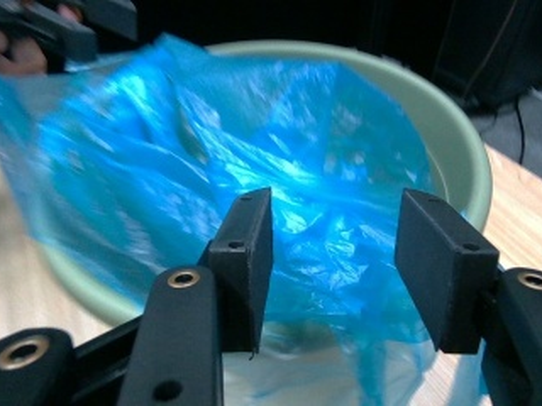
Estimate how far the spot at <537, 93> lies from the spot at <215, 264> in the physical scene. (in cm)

210.1

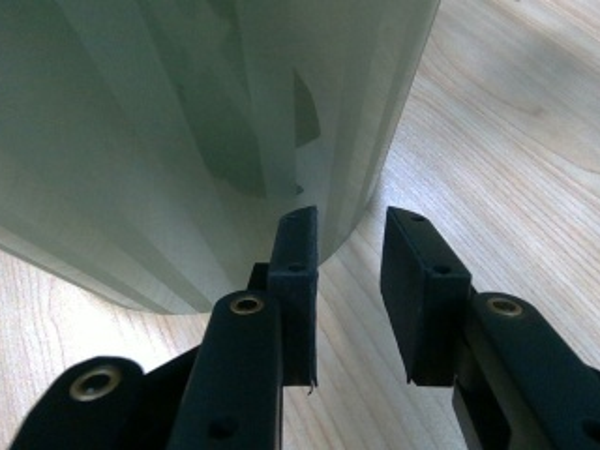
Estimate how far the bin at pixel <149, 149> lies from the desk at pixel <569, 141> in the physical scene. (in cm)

19.0

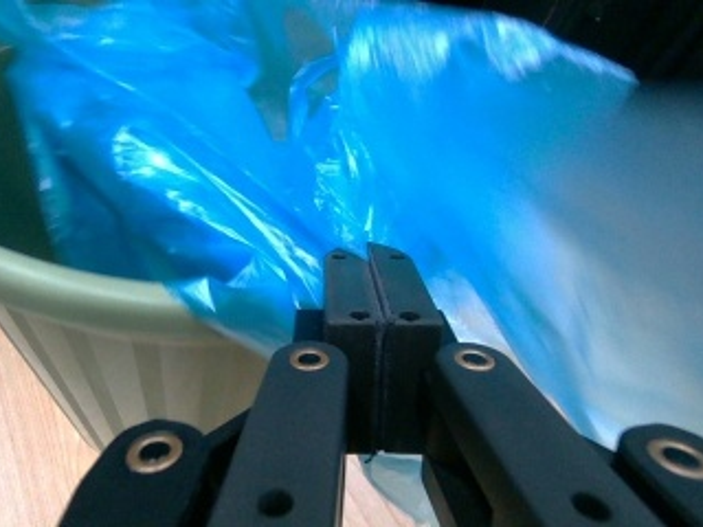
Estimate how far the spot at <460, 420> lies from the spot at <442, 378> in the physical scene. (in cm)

0.7

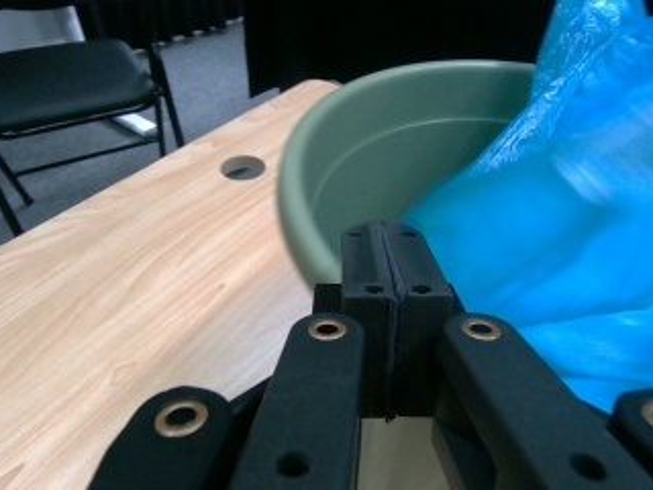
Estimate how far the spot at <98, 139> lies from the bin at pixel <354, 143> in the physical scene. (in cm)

163.2

